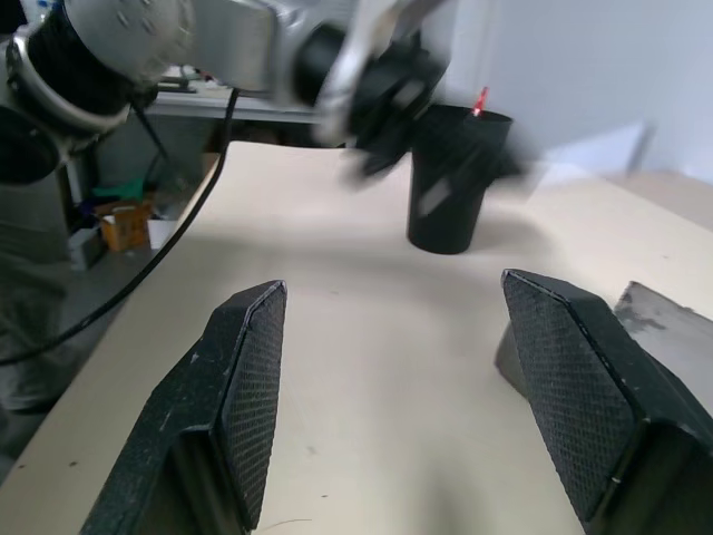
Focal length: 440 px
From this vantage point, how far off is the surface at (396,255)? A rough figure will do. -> 0.38 meters
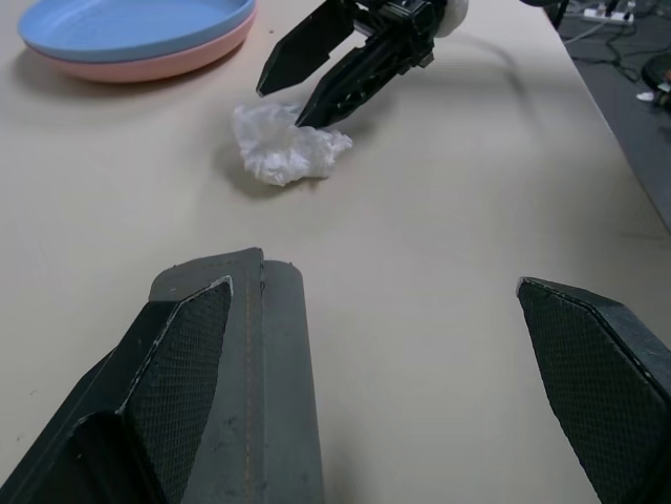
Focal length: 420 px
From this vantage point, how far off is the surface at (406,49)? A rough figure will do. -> 0.24 meters
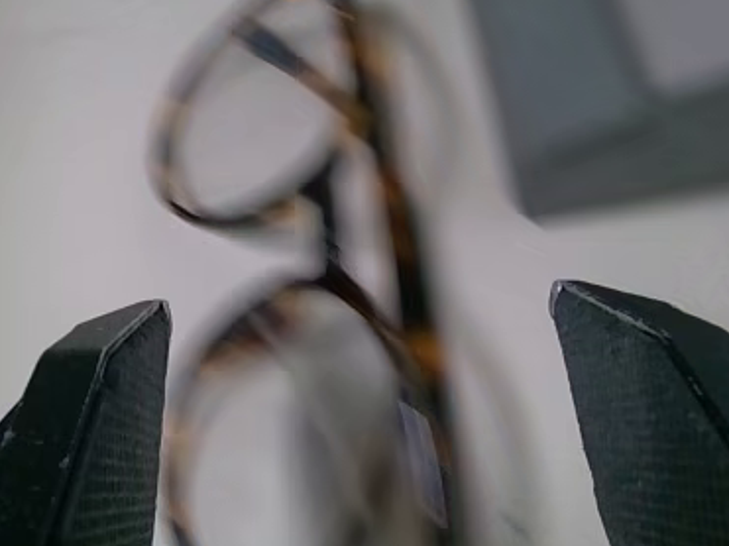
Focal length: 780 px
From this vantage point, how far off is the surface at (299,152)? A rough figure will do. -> 0.16 meters
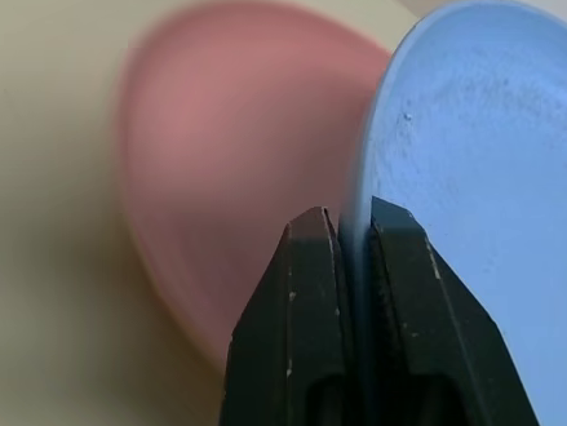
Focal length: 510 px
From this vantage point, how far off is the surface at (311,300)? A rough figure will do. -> 0.07 meters
